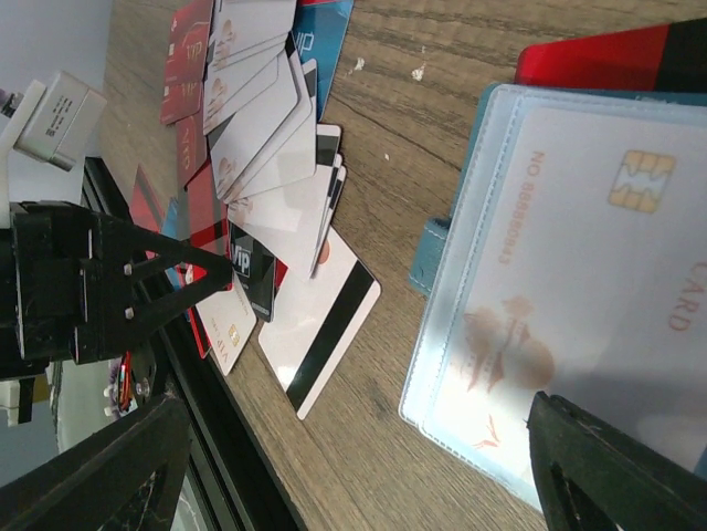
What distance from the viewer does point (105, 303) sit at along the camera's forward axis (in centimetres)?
19.4

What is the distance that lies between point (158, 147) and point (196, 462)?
9.80 inches

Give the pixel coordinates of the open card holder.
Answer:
(433, 252)

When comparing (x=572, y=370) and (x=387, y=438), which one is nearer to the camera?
(x=572, y=370)

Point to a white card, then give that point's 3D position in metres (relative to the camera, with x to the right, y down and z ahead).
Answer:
(574, 278), at (0.049, 0.003, 0.094)

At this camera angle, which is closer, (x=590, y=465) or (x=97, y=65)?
(x=590, y=465)

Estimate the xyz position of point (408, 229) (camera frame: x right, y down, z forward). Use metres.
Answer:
(0.020, -0.013, 0.155)

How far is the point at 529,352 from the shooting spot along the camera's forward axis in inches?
4.03

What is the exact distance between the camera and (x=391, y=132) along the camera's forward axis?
160 millimetres

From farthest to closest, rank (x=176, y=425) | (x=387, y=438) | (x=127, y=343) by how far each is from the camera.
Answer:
(x=127, y=343) > (x=387, y=438) > (x=176, y=425)

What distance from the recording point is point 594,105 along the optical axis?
89mm

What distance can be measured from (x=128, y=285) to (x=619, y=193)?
198 millimetres

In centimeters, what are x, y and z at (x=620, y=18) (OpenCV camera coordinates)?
(6.5, -6.0, 10.4)

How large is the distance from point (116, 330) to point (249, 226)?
8.2 centimetres

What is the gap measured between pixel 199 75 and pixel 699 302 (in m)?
0.29

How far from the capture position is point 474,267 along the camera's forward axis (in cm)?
11.0

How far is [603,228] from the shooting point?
0.09m

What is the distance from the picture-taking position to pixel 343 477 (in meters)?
0.18

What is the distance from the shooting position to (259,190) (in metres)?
0.22
